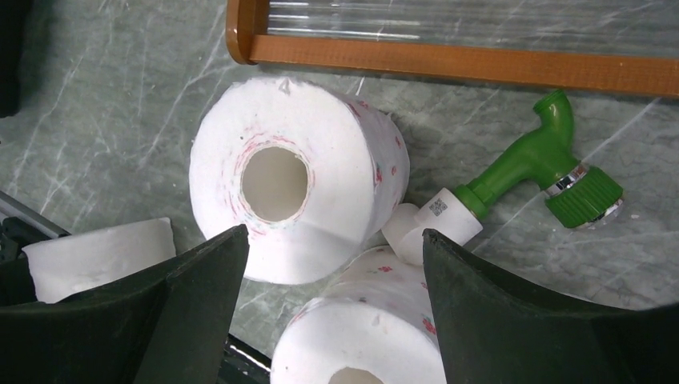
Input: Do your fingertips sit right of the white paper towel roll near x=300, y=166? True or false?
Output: true
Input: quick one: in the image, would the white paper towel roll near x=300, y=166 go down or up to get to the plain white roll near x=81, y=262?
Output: down
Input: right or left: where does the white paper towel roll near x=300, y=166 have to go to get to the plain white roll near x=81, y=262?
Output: left
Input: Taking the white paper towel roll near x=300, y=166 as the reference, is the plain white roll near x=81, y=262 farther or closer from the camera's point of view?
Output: farther
